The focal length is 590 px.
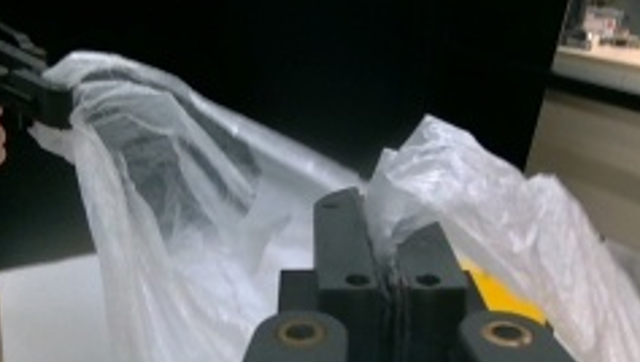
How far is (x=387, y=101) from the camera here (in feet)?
5.703

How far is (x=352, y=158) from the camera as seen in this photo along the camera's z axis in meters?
1.739

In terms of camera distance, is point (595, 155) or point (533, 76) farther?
point (595, 155)

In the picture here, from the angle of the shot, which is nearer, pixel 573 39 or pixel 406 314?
pixel 406 314

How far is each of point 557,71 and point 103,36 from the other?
41.50 inches

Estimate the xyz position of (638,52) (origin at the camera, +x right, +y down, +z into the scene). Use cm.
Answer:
(93.2, -37.4, 173.0)

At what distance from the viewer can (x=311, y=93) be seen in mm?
1599

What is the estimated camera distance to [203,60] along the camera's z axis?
4.615 ft

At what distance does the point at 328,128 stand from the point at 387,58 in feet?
0.866

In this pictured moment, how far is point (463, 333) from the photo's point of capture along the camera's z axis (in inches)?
2.74

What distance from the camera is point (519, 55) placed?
148.5 centimetres

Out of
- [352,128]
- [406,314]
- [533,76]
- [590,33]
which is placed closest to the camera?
[406,314]

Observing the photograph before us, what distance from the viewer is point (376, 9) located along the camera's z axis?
63.66 inches

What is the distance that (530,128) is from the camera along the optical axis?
148.7 centimetres

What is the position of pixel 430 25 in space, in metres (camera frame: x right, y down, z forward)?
(0.290, -0.405, 1.554)

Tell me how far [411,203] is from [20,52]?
0.333 metres

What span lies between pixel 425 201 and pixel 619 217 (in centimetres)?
177.5

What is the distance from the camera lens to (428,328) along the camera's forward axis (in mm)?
78

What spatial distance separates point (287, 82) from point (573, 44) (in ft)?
3.053

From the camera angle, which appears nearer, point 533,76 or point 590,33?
point 533,76

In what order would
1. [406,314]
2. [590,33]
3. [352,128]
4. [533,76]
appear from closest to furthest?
[406,314], [533,76], [352,128], [590,33]

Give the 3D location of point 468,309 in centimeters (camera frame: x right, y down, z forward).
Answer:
(2.1, 1.8, 8.1)

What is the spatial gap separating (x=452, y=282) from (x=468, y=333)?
0.011m
